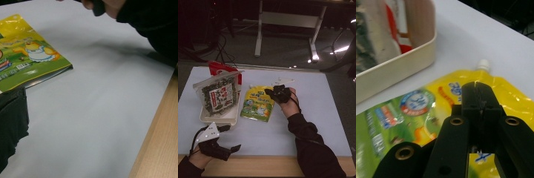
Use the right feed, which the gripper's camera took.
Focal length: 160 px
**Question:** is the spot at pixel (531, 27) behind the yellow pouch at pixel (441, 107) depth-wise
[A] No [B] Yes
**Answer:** B

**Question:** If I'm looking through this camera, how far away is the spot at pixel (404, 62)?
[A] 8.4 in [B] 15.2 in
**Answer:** A

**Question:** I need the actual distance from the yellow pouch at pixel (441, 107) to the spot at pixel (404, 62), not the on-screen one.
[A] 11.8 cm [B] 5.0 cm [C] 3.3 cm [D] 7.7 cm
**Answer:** D

